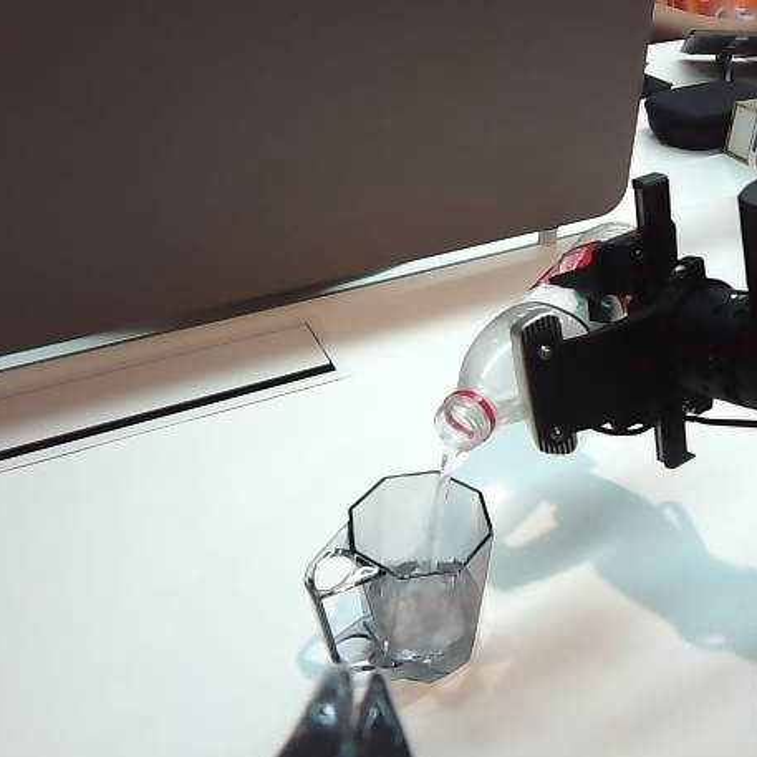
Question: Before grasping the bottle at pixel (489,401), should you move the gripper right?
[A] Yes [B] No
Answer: A

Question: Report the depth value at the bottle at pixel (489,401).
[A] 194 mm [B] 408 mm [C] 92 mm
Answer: B

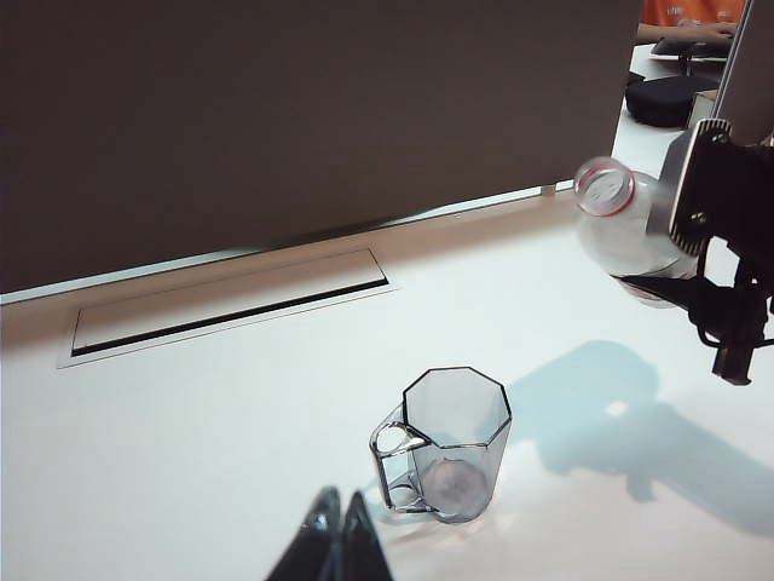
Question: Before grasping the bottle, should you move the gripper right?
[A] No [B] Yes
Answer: B

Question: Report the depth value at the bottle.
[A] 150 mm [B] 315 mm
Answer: B

